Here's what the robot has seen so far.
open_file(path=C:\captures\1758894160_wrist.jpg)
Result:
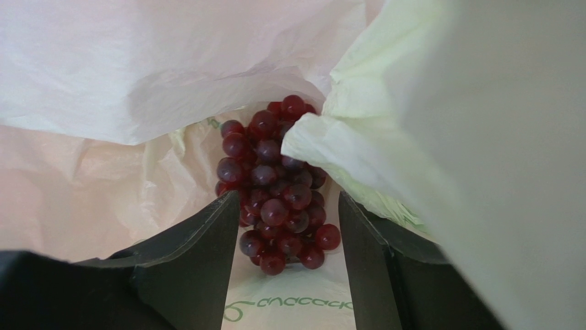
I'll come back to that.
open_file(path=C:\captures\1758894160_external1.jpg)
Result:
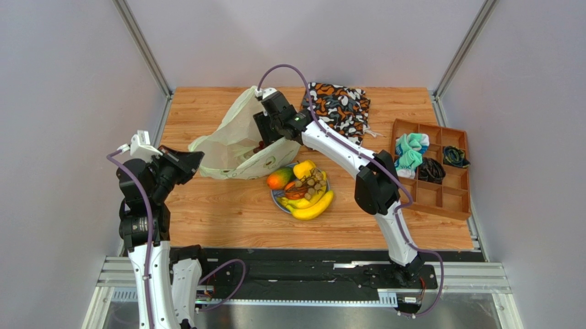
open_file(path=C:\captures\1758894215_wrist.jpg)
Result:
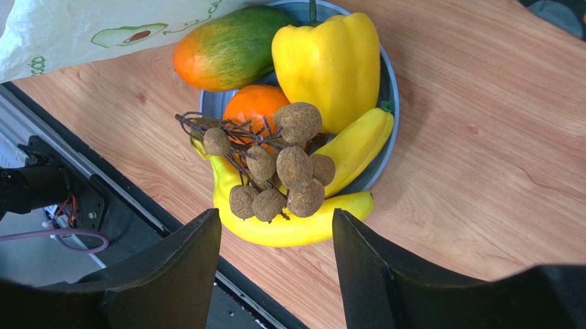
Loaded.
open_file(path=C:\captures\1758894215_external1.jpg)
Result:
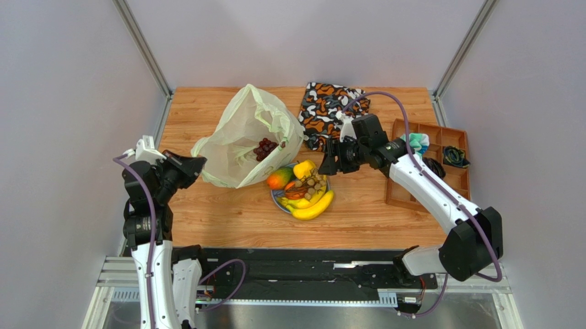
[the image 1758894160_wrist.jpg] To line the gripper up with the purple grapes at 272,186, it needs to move 12 millimetres to the left.
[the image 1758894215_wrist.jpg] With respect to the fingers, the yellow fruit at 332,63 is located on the right.
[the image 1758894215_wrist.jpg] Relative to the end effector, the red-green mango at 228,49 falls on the left.
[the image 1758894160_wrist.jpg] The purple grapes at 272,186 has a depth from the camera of 223 millimetres.
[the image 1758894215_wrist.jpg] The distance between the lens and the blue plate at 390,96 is 263 millimetres.
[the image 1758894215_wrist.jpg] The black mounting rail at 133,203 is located 379 millimetres from the end effector's fingertips.
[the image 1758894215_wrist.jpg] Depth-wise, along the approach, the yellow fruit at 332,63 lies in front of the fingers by 117 millimetres.
